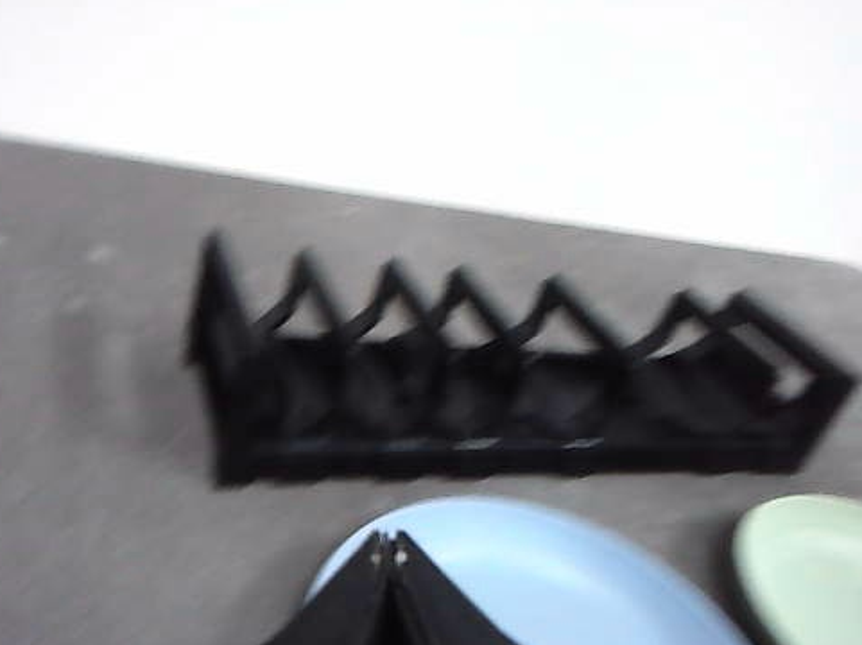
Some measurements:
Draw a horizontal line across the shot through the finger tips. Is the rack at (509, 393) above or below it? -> In the shot, the rack at (509, 393) is above the finger tips.
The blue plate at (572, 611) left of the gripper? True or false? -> False
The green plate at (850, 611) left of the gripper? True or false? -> False
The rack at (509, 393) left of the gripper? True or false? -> False
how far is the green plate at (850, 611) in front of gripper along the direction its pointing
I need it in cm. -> Close to 25.4 cm.
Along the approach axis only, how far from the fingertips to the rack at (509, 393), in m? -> About 0.296 m, forward only.
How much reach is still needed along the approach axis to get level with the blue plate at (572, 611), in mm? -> Still 206 mm.
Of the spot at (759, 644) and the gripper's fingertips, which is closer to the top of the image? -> The gripper's fingertips are nearer the top of the image than the spot at (759, 644).
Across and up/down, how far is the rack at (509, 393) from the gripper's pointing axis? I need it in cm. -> To line the gripper up with the rack at (509, 393) in its own frame, it should move 6.6 cm to the right and 8.0 cm down.
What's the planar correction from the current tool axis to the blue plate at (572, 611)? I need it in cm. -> Move 8.6 cm to the right and 15.6 cm down.
